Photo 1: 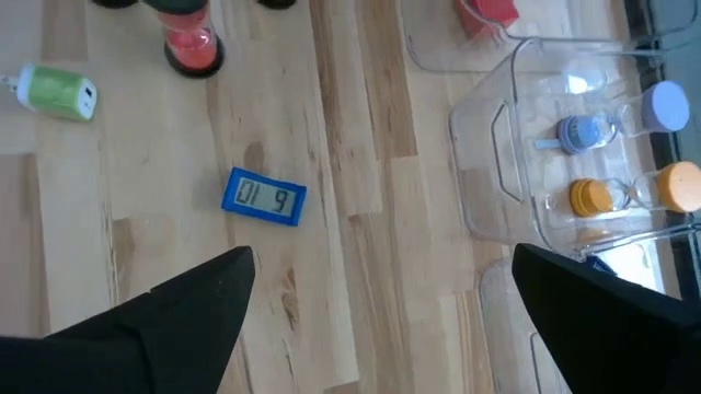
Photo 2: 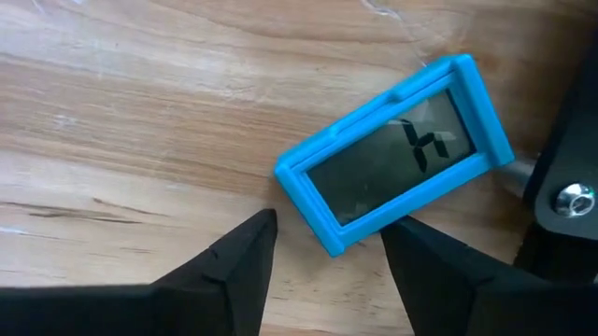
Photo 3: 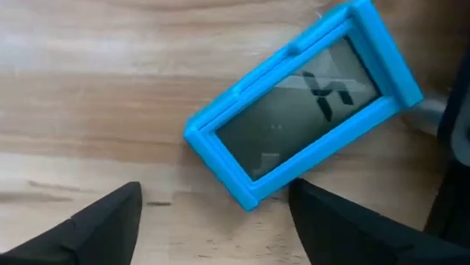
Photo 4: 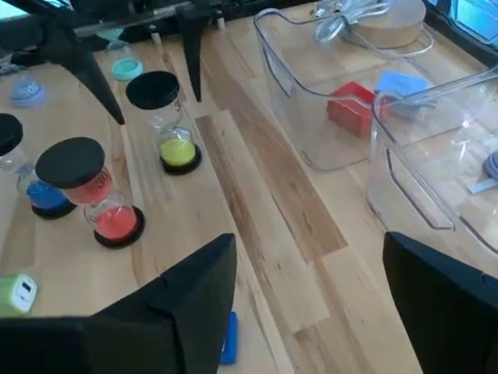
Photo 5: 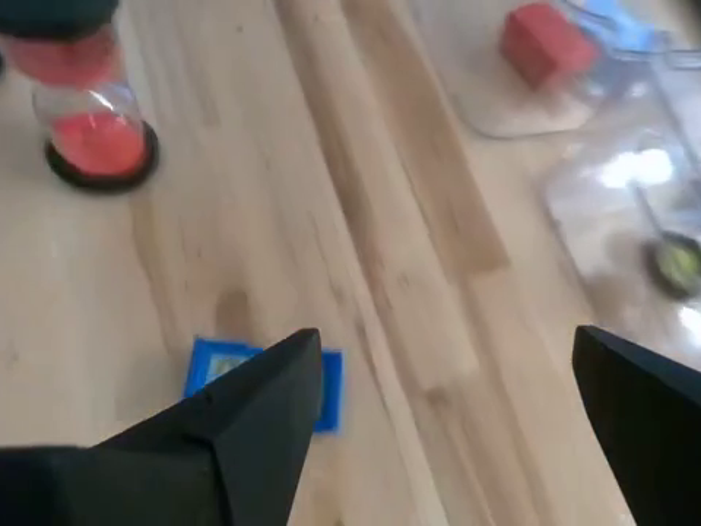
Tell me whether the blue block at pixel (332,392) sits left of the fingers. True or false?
true

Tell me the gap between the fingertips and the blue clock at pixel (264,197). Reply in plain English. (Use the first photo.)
It's 8.0 inches.

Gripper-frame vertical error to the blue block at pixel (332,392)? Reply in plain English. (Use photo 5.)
A correction of 2.7 inches down.

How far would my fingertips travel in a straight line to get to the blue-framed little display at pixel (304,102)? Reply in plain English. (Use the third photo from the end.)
About 1.7 inches.

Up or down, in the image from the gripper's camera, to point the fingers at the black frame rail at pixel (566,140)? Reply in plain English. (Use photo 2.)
Up, in the camera frame.

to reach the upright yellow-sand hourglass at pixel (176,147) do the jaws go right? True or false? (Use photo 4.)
false

